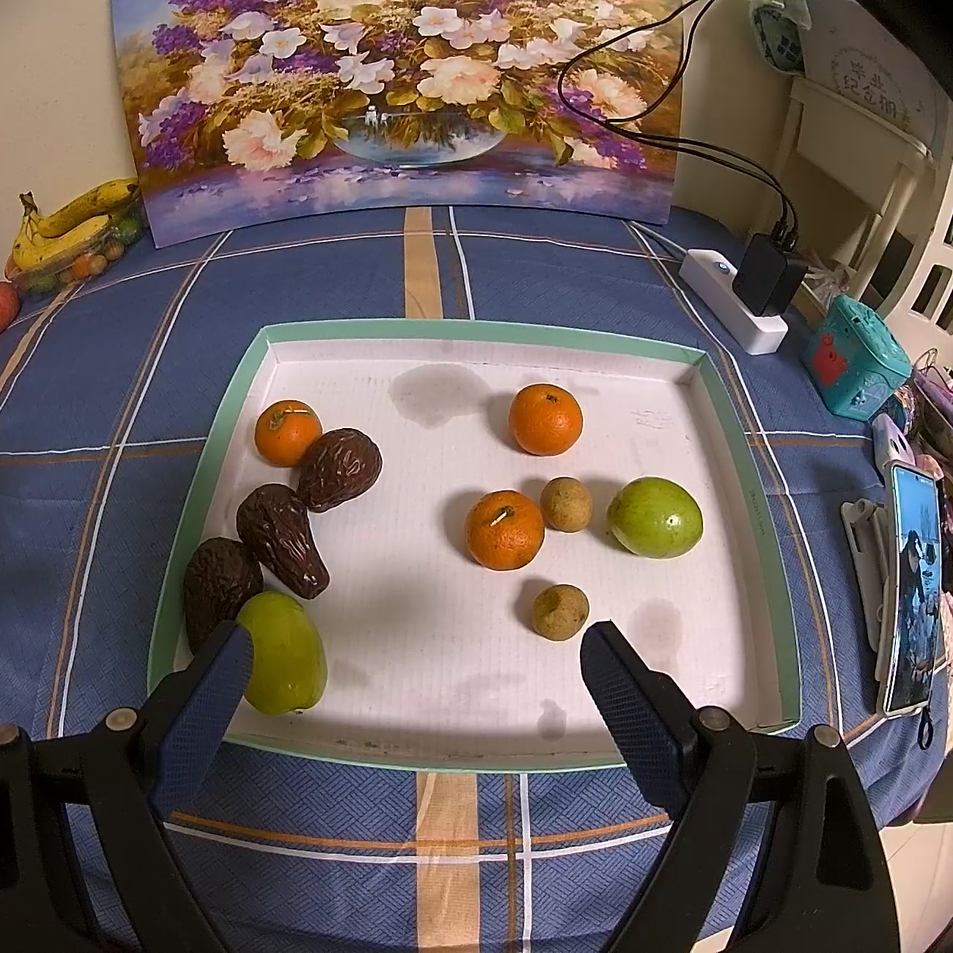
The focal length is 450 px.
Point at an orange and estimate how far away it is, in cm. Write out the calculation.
Position in the image: (286, 432)
Opposite edges: (264, 459), (305, 404)
Span in the image = √((305 − 264)² + (459 − 404)²) = 69 px
True span ≈ 3.5 cm
Distance from the camera = focal length × true span / span in the image = 450 × 3.5 / 69 = 22.8 cm
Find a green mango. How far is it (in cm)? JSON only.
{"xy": [286, 655], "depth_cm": 15.9}
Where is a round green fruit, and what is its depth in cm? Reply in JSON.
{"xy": [654, 517], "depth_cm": 17.9}
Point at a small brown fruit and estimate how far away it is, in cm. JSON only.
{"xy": [560, 611], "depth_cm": 17.5}
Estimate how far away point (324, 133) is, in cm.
32.4
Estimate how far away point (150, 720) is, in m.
0.066
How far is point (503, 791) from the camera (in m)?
0.158
